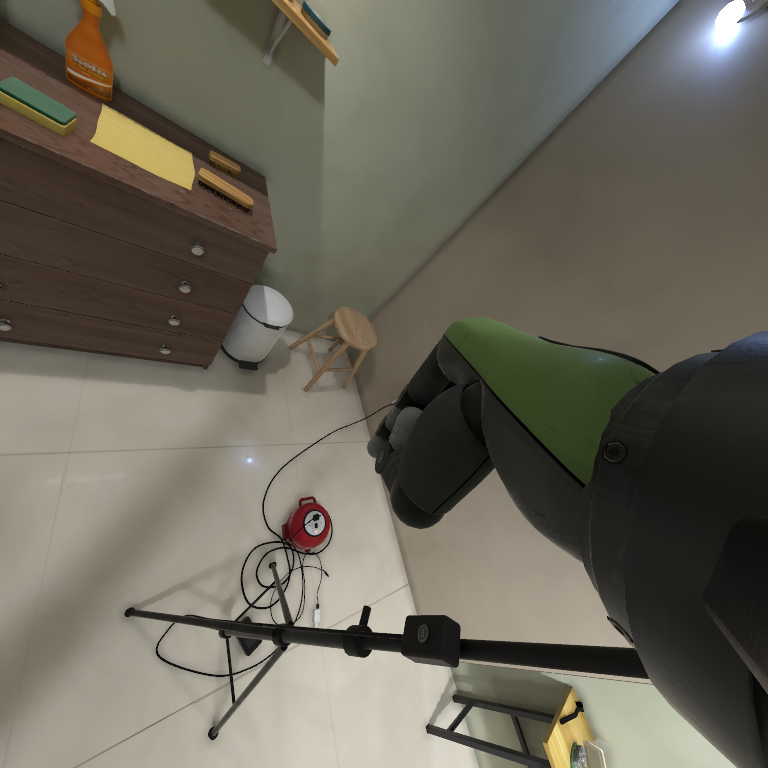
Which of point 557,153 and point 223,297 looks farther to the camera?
point 557,153

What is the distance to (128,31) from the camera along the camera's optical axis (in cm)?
73.8

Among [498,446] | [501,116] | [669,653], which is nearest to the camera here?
[669,653]

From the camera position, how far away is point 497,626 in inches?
46.50

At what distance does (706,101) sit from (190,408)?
7.071 ft

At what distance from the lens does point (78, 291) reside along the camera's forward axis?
0.88m

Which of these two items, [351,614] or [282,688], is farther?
[351,614]

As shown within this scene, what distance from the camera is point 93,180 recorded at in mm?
660

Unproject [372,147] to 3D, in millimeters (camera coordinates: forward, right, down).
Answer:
(1110, -45, -919)

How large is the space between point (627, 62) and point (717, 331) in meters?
1.07

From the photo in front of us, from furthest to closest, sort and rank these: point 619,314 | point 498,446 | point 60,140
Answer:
point 619,314 → point 60,140 → point 498,446

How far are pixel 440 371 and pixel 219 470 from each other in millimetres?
1352

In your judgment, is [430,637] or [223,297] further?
[223,297]

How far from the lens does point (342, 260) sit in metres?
1.53

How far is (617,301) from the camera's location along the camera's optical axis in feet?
3.31

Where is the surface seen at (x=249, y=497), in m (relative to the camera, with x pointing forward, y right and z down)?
(1.241, -0.584, 0.493)

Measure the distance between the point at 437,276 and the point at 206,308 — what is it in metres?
1.16

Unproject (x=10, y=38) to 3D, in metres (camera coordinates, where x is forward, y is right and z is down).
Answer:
(0.663, -0.867, -0.802)

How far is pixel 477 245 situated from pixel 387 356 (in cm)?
79.8

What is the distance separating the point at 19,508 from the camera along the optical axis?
2.739 ft

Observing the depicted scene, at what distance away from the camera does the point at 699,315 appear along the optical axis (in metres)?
0.86

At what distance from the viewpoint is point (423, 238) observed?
5.064 feet

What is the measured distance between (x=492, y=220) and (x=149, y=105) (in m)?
1.35
